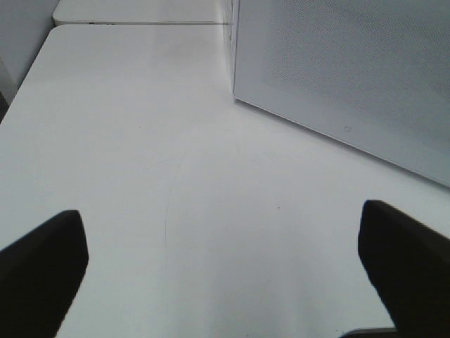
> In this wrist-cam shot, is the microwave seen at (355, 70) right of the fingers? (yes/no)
Yes.
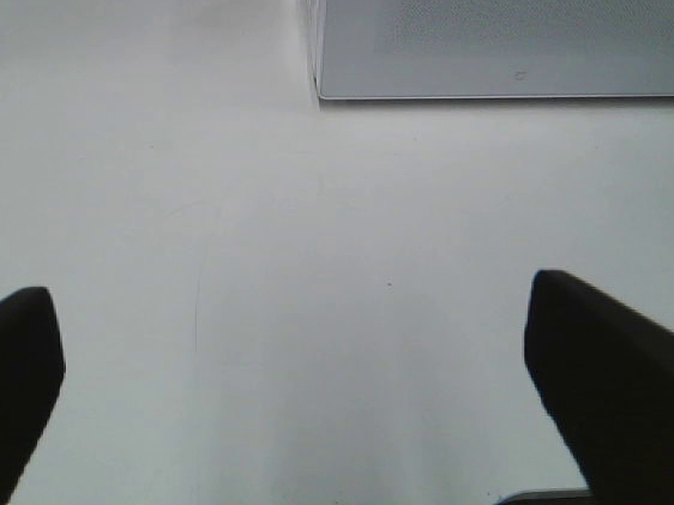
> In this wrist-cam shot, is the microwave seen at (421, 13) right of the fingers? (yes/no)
Yes.
